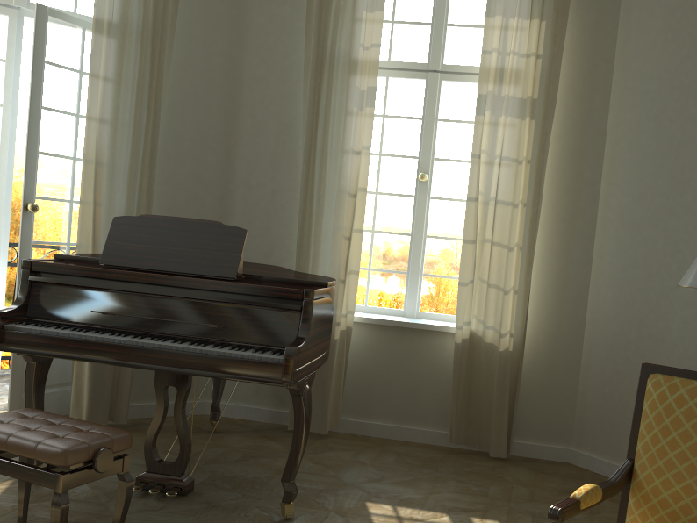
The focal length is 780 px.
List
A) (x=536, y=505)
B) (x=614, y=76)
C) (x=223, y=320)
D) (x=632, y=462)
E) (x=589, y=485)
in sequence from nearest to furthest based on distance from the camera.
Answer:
(x=589, y=485) < (x=632, y=462) < (x=223, y=320) < (x=536, y=505) < (x=614, y=76)

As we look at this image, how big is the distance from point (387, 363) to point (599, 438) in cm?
155

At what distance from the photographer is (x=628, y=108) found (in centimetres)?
513

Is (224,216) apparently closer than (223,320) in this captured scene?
No

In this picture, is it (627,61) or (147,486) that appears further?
(627,61)

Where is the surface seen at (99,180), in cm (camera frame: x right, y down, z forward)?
(-158, -51, 506)

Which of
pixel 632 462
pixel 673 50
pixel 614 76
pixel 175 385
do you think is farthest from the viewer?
pixel 614 76

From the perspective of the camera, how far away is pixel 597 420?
17.0 feet

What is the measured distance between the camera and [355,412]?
5639 mm

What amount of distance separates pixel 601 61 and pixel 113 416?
162 inches

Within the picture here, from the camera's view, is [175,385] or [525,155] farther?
[525,155]

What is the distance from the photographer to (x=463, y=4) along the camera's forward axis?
5764 mm

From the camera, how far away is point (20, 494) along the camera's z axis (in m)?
3.40

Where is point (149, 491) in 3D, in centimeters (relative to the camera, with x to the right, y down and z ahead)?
(-101, 117, 399)

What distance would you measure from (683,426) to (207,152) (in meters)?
4.11

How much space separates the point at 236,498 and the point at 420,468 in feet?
4.36

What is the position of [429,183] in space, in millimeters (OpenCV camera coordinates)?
(608, -579, 5811)

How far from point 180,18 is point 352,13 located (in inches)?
47.5

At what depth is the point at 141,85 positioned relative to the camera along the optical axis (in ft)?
17.2

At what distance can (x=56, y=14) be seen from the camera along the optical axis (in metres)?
5.15

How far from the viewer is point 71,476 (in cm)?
291

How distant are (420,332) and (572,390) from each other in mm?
1132

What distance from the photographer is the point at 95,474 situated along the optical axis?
3.02m
